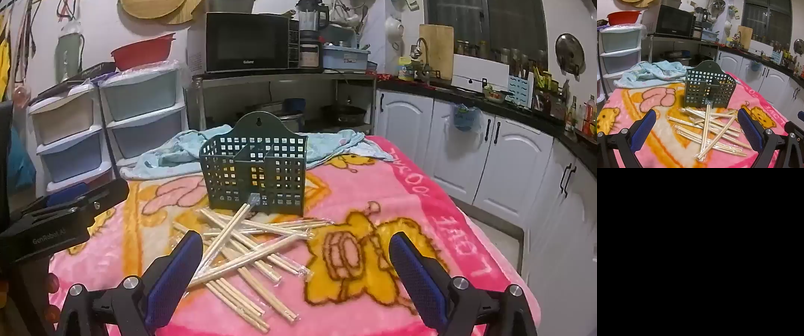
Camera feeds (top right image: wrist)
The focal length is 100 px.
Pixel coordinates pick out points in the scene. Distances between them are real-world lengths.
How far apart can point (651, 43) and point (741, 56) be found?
124.5 centimetres

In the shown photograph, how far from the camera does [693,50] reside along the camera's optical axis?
1.62 meters

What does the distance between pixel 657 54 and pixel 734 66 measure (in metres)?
1.13

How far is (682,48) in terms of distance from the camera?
140.2 cm

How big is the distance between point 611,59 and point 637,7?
62.0 centimetres

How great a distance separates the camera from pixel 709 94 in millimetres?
354

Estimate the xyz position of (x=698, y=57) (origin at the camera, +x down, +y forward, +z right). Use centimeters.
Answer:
(-40.8, 150.8, -2.2)

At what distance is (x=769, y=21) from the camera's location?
4.587 feet

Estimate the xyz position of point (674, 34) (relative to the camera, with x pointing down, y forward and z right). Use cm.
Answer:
(-43.5, 78.4, -22.3)

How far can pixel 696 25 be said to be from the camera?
99.8 centimetres

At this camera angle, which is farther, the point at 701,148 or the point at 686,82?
the point at 686,82

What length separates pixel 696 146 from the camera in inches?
8.29

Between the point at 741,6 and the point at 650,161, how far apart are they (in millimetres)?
2490

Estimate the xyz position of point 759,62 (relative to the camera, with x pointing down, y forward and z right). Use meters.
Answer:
(-0.303, 1.232, 0.859)

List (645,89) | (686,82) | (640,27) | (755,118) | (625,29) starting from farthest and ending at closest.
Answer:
(640,27) > (625,29) > (645,89) > (755,118) > (686,82)

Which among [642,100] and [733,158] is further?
[642,100]

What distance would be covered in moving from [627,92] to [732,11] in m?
2.17

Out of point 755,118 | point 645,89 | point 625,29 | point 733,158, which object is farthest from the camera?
point 625,29

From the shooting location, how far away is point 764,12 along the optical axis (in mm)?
1391

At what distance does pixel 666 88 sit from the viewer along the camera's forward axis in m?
0.42

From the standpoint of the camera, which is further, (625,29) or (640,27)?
(640,27)

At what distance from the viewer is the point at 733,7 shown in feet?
4.84

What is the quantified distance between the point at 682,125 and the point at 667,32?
0.74m
